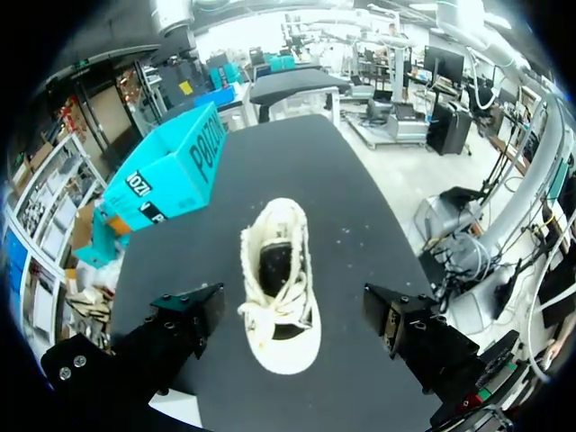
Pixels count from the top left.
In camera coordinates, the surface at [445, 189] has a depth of 1270 millimetres.
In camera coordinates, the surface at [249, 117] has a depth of 1303 millimetres.
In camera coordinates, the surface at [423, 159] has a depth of 1539 millimetres.
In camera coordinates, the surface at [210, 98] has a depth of 1153 millimetres.
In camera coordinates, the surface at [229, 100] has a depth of 1196 millimetres.
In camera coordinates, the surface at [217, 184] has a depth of 463 millimetres.
